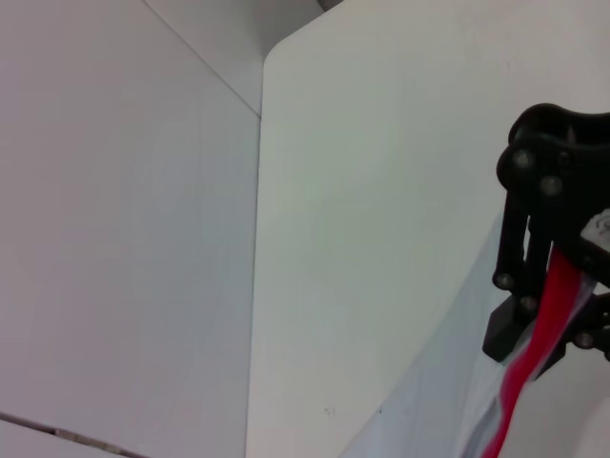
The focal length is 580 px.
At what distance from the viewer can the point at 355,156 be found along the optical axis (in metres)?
0.514

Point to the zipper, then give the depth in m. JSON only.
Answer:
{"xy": [551, 321], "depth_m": 0.159}

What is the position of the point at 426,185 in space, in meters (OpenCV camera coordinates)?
(0.098, -0.035, 0.448)

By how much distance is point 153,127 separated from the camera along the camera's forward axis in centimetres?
46.4

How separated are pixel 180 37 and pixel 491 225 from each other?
328 mm

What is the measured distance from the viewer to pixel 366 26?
1.946ft

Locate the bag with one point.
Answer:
(530,354)

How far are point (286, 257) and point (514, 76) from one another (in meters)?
0.233

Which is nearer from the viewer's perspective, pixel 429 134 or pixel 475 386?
pixel 475 386

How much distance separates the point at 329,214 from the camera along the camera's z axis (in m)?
0.502

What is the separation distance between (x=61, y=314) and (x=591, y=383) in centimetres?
29.9

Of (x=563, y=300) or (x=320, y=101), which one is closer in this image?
(x=563, y=300)

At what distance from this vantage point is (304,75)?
0.623 metres

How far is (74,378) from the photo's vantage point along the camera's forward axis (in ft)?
1.106

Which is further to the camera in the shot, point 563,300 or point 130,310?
point 130,310

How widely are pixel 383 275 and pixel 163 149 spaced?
0.658 feet

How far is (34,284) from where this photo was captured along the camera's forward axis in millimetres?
334

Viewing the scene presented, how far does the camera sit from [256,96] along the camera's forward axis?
63.2cm

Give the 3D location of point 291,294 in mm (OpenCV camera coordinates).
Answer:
(-6, 53, 487)
